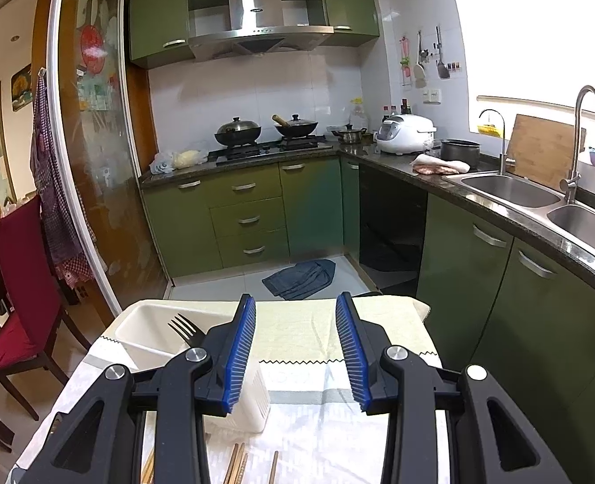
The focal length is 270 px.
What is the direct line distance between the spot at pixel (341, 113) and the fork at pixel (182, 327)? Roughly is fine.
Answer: 2.2 m
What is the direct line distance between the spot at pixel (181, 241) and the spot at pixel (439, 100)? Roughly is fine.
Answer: 1.9 m
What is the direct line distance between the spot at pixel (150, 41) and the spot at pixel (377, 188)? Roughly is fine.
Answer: 1.7 m
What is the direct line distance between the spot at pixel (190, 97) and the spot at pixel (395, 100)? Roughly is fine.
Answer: 1.5 m
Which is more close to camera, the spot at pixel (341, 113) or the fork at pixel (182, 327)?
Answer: the fork at pixel (182, 327)
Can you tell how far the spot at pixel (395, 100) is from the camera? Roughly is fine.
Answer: 1.7 m
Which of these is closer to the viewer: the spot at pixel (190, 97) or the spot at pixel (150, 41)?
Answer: the spot at pixel (150, 41)
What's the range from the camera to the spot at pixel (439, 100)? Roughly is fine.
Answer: 1.3 m
